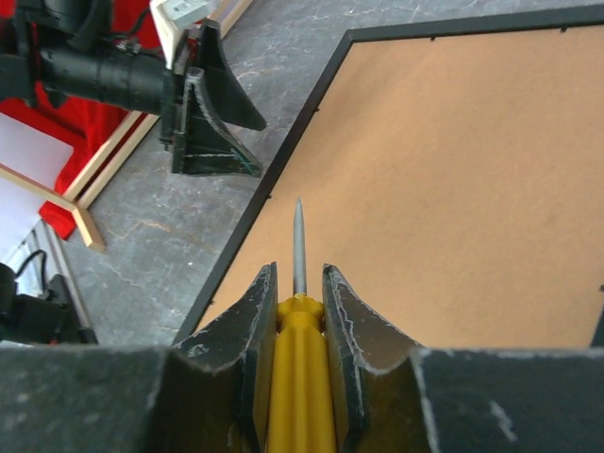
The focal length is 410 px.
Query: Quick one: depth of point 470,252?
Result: Roughly 11.6 inches
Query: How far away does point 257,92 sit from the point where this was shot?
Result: Roughly 22.9 inches
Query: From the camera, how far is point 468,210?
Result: Roughly 12.2 inches
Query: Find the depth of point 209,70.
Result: Roughly 16.5 inches
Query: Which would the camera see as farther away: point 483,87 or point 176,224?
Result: Point 176,224
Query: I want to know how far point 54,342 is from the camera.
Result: Roughly 21.7 inches
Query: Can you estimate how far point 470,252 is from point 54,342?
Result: Roughly 21.4 inches
